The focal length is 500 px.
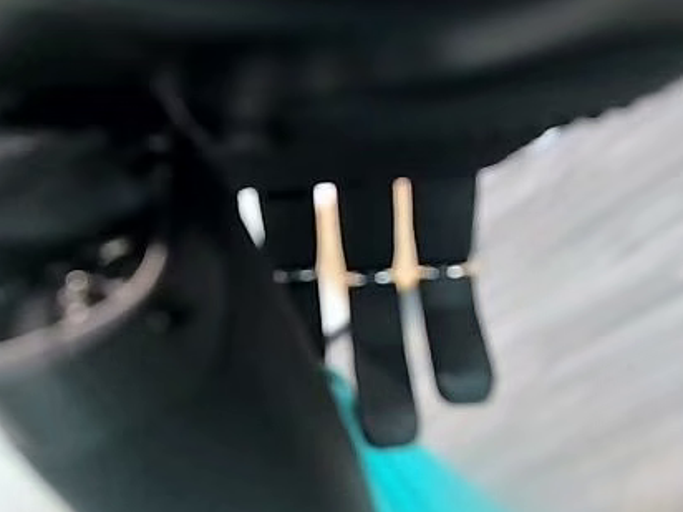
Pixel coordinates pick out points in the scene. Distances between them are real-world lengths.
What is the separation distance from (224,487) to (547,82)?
6.9 cm

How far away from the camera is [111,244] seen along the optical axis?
0.209 feet

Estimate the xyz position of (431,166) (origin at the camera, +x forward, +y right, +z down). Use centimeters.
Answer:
(8.9, 1.6, -1.6)

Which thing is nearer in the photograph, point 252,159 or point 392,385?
point 252,159

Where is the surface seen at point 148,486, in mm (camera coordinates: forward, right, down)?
(69, -25, 30)

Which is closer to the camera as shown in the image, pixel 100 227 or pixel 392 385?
pixel 100 227

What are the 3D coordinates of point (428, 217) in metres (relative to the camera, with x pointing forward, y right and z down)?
(0.124, 0.022, -0.010)

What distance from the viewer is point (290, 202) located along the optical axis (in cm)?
13.2

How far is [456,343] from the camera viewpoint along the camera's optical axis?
126 millimetres

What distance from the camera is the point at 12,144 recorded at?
60 millimetres

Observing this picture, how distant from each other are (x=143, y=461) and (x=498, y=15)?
68 millimetres

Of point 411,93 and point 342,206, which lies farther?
point 342,206

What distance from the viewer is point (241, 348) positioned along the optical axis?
6.9 cm

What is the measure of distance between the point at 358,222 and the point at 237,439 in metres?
0.068

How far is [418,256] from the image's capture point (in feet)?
0.424

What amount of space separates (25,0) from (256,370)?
0.164 feet

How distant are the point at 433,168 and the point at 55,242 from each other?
0.060m

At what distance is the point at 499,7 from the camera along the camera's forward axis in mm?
50

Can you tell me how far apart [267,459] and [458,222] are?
0.073 metres

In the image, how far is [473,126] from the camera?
0.066m

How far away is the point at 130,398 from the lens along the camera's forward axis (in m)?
0.063

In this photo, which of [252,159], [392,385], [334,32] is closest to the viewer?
[334,32]

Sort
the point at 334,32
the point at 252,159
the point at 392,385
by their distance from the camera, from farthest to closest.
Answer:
the point at 392,385 > the point at 252,159 > the point at 334,32
